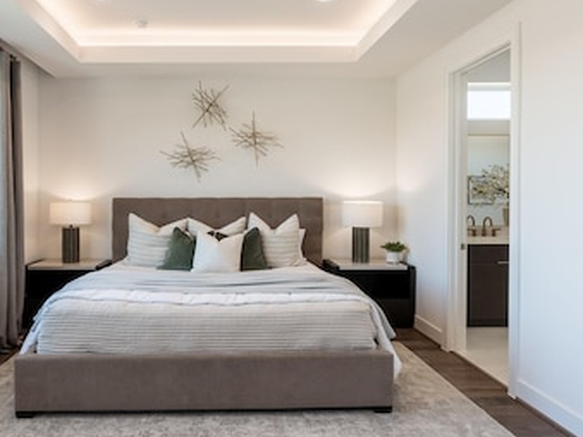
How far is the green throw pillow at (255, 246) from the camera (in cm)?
437.5
